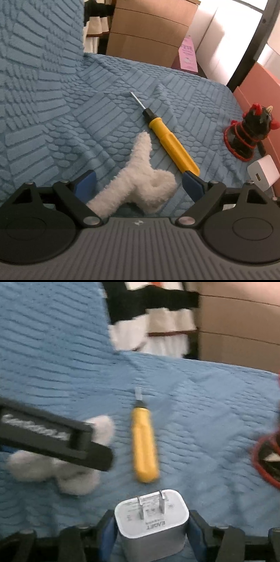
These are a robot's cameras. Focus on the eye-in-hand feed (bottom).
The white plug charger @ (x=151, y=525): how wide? 3.4 cm
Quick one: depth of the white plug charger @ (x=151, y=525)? 11.7 cm
